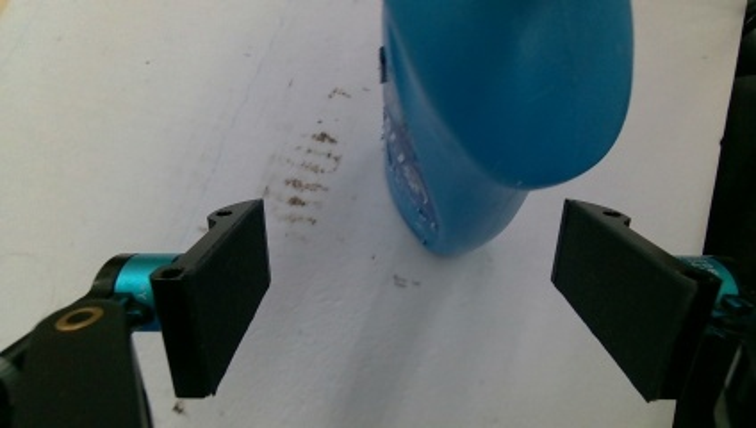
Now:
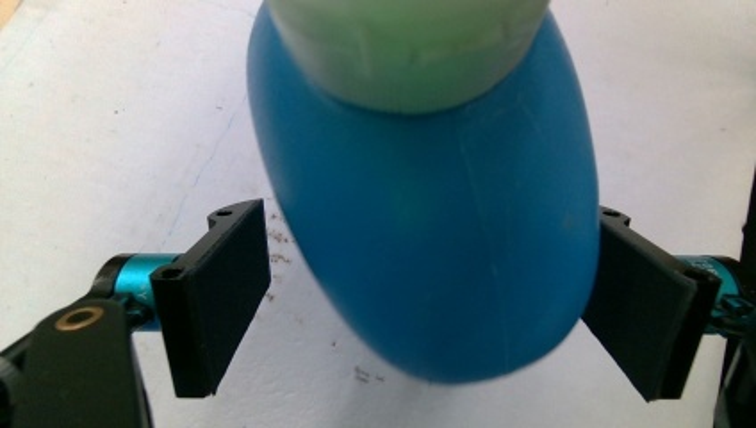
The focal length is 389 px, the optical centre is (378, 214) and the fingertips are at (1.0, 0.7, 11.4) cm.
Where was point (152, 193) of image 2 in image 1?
[192, 136]
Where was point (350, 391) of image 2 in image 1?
[390, 295]
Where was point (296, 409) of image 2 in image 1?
[345, 313]
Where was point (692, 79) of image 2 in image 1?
[680, 13]
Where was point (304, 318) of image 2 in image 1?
[344, 237]
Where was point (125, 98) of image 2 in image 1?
[155, 49]
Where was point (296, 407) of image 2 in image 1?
[345, 311]
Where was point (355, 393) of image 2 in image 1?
[394, 297]
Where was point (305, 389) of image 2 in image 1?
[351, 296]
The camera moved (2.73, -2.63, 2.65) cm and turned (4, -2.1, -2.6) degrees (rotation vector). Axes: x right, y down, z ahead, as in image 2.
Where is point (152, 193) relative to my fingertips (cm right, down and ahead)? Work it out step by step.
Same point in image 1: (192, 136)
Lens distortion: small
With the camera's turn undone = (192, 136) rotated by (-4, 2.1, 2.6) degrees = (214, 157)
Parallax in x = 214 - 152 = 62 px
Pixels from centre = 214 - 378 = -164 px
Depth = (focal length * move right - pixels from centre * move ahead) / parallax = (389 * 2.73 - (-164) * 2.65) / 62 = (1061.97 - (-434.6)) / 62 = 1496.57 / 62 = 24.1 cm
Right of the camera = (x - centre x) * depth / focal length = (152 - 378) * 24.1 / 389 = -14.0 cm
Down from the camera = (y - centre y) * depth / focal length = (193 - 214) * 24.1 / 389 = -1.3 cm
Offset = (right, down, depth) - fingertips = (-14.0, -1.3, 24.1) - (1.0, 0.7, 11.4) = (-15.0, -2.0, 12.7) cm
Between the fingers? no
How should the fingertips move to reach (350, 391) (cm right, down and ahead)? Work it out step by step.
Same point in image 1: (390, 295)
Lens distortion: small
With the camera's turn undone = (390, 295) rotated by (-4, 2.1, 2.6) degrees = (400, 325)
Parallax in y = 325 - 391 = -66 px
Pixels from centre = 325 - 214 = 111 px
Depth = (focal length * move down - pixels from centre * move ahead) / parallax = (389 * (-2.63) - 111 * 2.65) / (-66) = (-1023.07 - 294.15) / (-66) = -1317.22 / (-66) = 20.0 cm
Right of the camera = (x - centre x) * depth / focal length = (350 - 378) * 20.0 / 389 = -1.4 cm
Down from the camera = (y - centre y) * depth / focal length = (391 - 214) * 20.0 / 389 = 9.1 cm
Offset = (right, down, depth) - fingertips = (-1.4, 9.1, 20.0) - (1.0, 0.7, 11.4) = (-2.4, 8.4, 8.6) cm
Between the fingers? no
